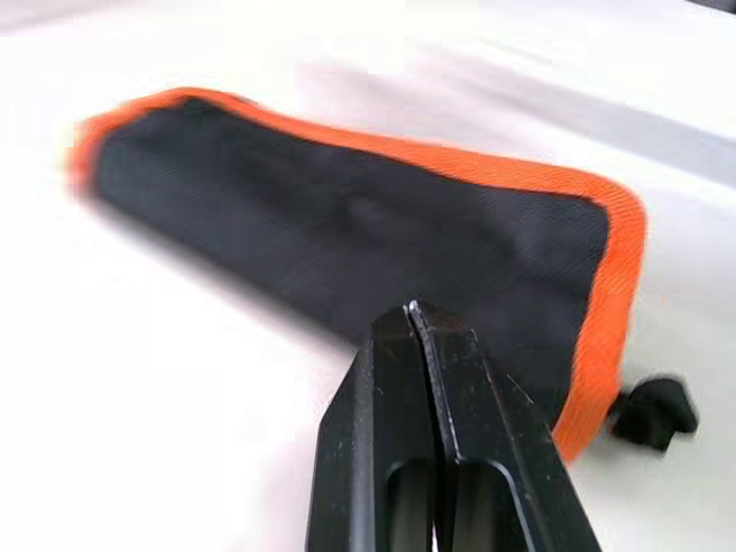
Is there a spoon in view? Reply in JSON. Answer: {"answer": "no"}
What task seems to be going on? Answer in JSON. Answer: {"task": "The gripper seems to be approaching or handling a dark cloth item with orange edging, perhaps to pick it up or fold it."}
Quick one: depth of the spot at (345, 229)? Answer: Looks like 132 millimeters.
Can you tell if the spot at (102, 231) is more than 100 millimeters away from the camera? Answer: yes
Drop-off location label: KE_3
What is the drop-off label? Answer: The drop-off label is KE_3.
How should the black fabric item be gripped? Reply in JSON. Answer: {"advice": "Pinch a fold or edge of the cloth firmly between the jaws and lift slowly, as it is soft and may flop or unfold."}
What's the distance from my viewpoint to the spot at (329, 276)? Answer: Maybe 121 millimeters.
